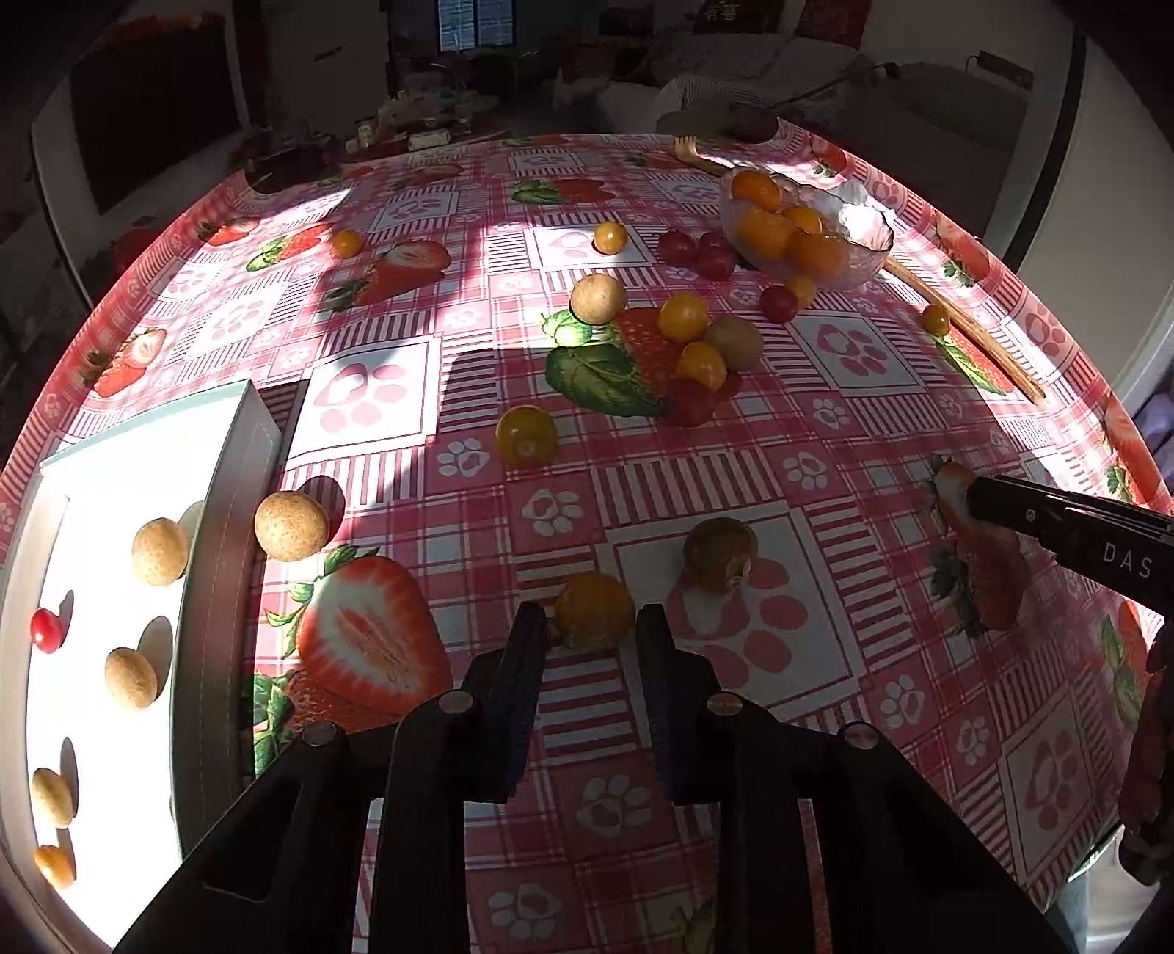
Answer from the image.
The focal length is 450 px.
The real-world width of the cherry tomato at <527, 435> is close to 20 mm.
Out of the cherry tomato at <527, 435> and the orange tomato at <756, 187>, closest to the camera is the cherry tomato.
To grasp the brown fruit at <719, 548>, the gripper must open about 20 mm.
